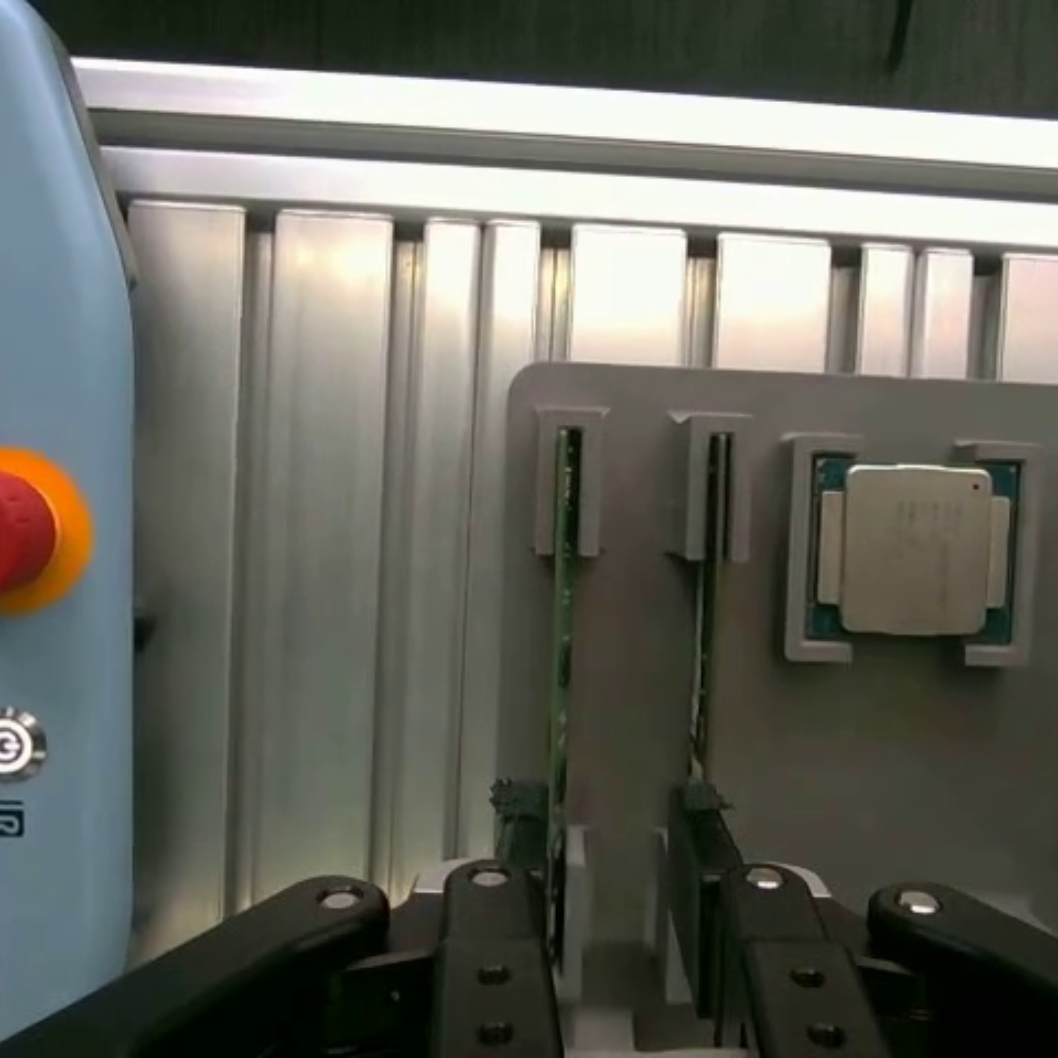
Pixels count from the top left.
Q1. Do you know how wide the square silver processor chip is in cm? Just the number.
A1. 3.8

